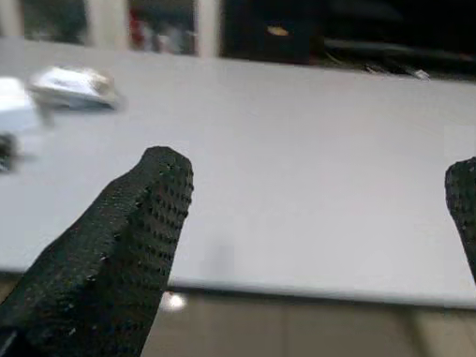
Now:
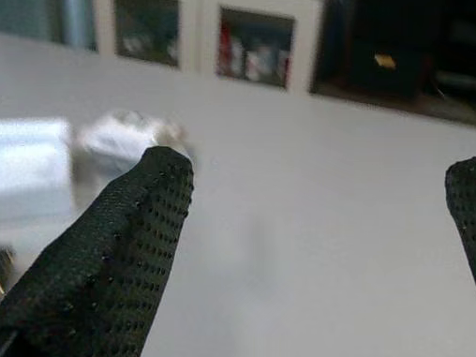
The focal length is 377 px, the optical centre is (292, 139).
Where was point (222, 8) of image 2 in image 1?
out of view
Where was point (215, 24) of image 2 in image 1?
[123, 9]
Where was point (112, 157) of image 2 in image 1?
[60, 96]
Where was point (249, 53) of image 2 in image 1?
[158, 34]
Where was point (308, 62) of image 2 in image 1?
[213, 37]
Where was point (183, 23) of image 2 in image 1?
[91, 10]
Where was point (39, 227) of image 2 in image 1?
[16, 138]
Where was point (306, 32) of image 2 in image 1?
[208, 11]
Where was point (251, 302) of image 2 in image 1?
hidden
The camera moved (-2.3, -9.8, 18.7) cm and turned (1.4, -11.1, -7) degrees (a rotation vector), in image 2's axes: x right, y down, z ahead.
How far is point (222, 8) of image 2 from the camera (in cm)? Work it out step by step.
Match in image 1: out of view, so can't triangulate
Estimated depth ≈ 108.8 cm
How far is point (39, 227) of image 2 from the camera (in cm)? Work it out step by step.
Match in image 1: (16, 138)
Lens distortion: small
With the camera's turn undone = (16, 138) rotated by (-1.4, 11.1, 7) degrees = (117, 121)
Shift in y = 121 - 227 = -106 px
Pixels from centre = 121 - 139 = -18 px
Depth = (focal length * move down - pixels from centre * move ahead) / shift = (377 * (-9.8) - (-18) * 18.7) / (-106) = (-3694.6 - (-336.6)) / (-106) = -3358 / (-106) = 31.7 cm
